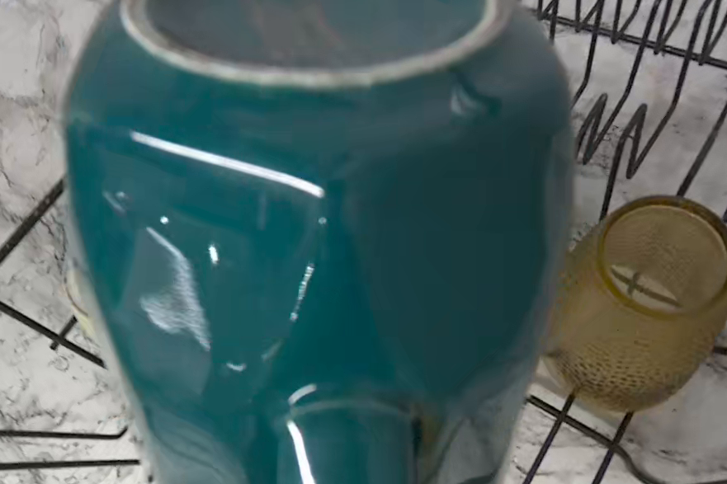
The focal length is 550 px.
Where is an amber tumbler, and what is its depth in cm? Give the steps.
Location: (671, 279)
Opposite edges: (607, 409), (678, 198)
Size in the image = sqrt((678 - 607)^2 + (409 - 198)^2) = 223 px
True size ≈ 9.1 cm
Depth = focal length * true size / size in the image = 550 * 9.1 / 223 = 22.4 cm
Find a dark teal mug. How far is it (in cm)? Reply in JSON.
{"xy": [236, 125], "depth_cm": 6.5}
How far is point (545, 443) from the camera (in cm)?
28.6
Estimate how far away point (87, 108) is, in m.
0.068
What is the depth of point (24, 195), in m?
0.466
